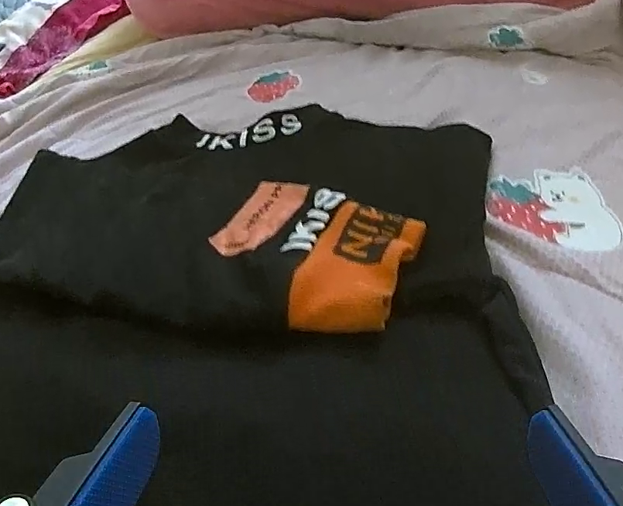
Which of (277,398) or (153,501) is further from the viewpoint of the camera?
(277,398)

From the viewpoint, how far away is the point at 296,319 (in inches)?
9.16

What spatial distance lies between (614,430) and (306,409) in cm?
13.5

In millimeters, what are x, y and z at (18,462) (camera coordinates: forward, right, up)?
(188, -149, -101)

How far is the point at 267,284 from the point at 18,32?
3.306ft

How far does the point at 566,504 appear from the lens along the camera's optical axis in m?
0.082

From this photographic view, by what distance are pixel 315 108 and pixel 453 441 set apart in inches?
12.38

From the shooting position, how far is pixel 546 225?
0.897ft

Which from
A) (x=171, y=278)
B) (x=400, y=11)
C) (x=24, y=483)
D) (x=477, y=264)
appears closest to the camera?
(x=24, y=483)

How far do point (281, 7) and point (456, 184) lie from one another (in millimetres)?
407

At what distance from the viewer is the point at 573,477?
0.264 feet

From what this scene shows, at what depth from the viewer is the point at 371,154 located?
34.2cm

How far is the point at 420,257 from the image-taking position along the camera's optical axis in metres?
0.254

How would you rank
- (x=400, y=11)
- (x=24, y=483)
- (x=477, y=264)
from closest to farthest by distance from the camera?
(x=24, y=483)
(x=477, y=264)
(x=400, y=11)

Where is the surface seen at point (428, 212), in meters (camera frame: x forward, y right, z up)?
(0.281, 0.070, 0.025)

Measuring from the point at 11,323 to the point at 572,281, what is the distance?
1.133 feet

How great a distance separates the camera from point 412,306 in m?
0.235

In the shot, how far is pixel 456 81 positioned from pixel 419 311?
0.971 feet

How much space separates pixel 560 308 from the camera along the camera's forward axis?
220mm

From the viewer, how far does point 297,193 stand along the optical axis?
1.020ft

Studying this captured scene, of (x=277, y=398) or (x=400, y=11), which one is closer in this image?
(x=277, y=398)

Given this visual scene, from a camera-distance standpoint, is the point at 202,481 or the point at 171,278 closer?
the point at 202,481

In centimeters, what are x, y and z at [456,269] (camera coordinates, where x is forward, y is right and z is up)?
(24.0, 7.5, -0.8)
